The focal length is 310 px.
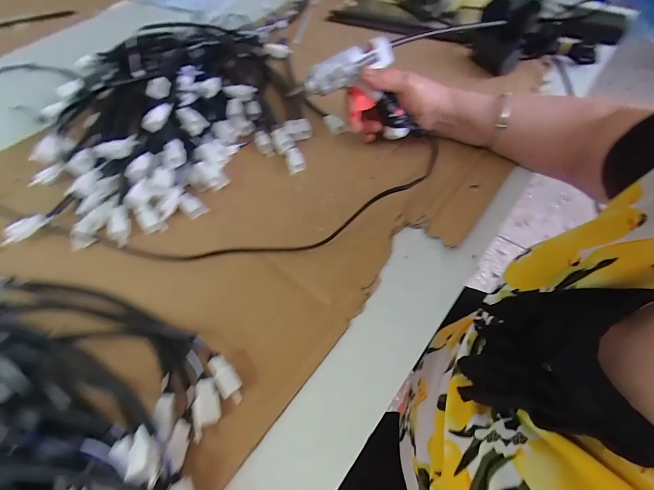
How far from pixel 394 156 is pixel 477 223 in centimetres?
12.9

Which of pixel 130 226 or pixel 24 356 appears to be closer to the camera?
pixel 24 356

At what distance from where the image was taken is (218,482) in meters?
0.221

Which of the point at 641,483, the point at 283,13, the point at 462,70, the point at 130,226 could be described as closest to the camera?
the point at 641,483

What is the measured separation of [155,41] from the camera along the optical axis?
21.19 inches

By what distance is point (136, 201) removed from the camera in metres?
0.327

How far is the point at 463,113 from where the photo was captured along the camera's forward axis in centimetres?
36.7

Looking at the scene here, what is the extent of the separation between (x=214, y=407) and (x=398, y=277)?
0.195 meters

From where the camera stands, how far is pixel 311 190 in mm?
367

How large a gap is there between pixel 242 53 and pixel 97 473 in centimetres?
56.3

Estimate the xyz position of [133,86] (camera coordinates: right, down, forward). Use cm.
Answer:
(-25.3, -20.8, 40.7)

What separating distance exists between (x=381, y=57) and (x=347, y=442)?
0.370 meters

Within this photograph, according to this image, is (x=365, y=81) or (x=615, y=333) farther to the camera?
(x=365, y=81)

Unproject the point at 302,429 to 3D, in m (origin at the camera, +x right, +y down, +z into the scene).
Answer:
(-0.019, 0.141, 0.237)

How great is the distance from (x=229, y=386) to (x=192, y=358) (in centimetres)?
4.4

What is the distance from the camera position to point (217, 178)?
13.81 inches

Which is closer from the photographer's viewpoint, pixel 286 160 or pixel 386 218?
pixel 386 218

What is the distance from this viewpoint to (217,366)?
23.7 cm

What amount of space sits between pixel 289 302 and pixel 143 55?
18.11 inches

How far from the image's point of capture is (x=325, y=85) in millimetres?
327

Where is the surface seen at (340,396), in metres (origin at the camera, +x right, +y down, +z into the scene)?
(0.011, 0.122, 0.249)

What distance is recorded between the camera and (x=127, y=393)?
243 mm

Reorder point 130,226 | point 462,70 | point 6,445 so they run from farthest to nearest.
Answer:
point 462,70 > point 130,226 > point 6,445
